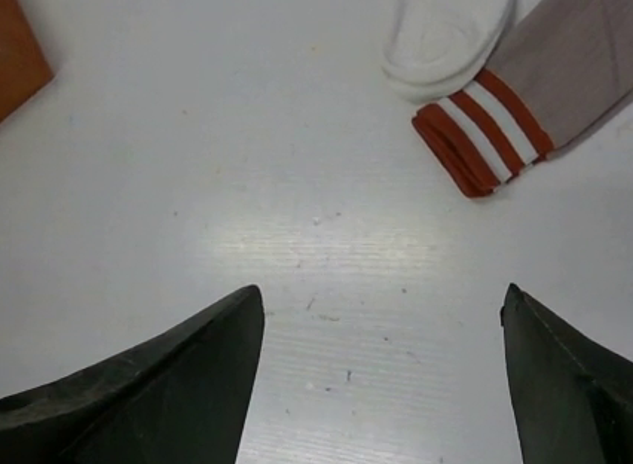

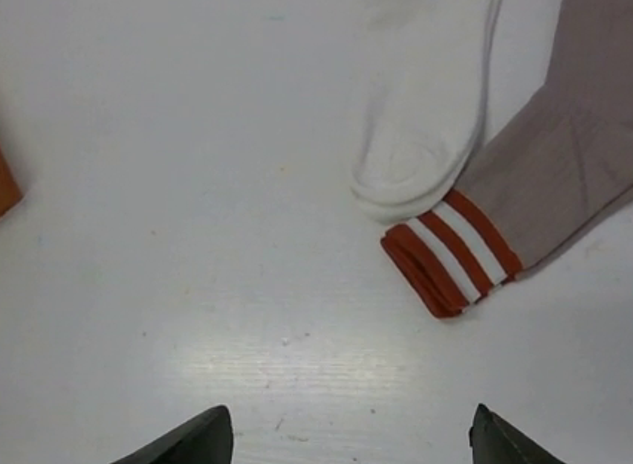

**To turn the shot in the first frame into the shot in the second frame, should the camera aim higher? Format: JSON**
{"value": "yes"}

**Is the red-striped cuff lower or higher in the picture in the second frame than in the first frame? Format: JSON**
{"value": "lower"}

